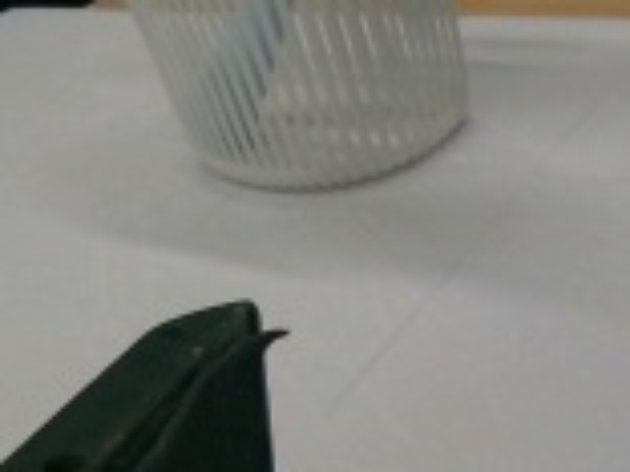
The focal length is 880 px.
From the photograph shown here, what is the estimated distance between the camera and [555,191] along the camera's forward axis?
31.1 centimetres

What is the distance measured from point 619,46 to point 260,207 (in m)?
0.19

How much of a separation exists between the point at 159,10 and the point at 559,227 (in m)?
0.16

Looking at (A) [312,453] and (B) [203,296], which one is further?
(B) [203,296]

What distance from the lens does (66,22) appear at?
2.188 ft

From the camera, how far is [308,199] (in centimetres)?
35.7

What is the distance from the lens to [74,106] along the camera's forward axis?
0.52 meters

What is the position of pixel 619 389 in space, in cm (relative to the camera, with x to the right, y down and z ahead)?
(8.0, 4.0, 21.9)

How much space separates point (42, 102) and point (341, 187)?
0.24 meters

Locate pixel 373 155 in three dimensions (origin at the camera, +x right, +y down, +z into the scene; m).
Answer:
(0.024, -0.031, 0.349)

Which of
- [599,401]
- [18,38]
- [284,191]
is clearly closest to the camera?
[599,401]

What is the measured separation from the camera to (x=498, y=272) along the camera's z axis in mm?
279

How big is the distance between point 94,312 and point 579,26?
273 mm

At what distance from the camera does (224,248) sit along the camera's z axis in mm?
342

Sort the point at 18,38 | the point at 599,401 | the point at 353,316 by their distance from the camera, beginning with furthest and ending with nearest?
the point at 18,38 → the point at 353,316 → the point at 599,401

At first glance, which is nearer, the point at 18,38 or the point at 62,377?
the point at 62,377

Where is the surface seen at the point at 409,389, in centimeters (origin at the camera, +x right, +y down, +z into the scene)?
(2.6, 4.3, 24.4)

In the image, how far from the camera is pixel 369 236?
12.61 inches

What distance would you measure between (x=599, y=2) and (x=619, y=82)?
164mm

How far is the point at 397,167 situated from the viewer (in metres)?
0.36

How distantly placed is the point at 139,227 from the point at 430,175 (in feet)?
0.39

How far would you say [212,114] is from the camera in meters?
0.36

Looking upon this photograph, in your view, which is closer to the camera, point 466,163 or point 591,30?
point 466,163
